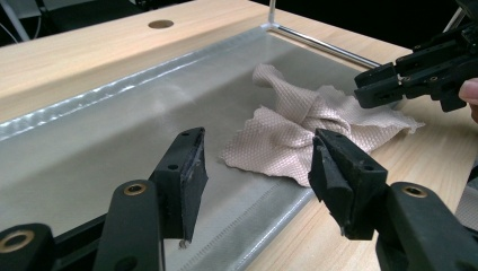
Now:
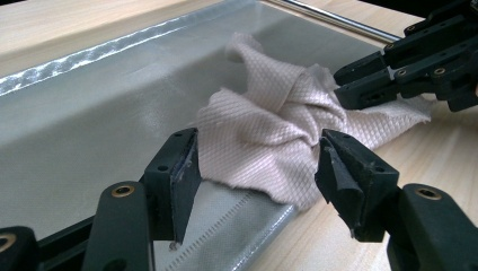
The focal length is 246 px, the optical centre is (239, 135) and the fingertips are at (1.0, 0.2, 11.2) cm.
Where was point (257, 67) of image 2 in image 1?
[283, 91]
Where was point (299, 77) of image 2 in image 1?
[315, 99]
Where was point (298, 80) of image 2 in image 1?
[315, 101]
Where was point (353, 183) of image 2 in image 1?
[342, 182]
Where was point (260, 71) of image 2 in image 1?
[286, 94]
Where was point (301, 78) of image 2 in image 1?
[317, 100]
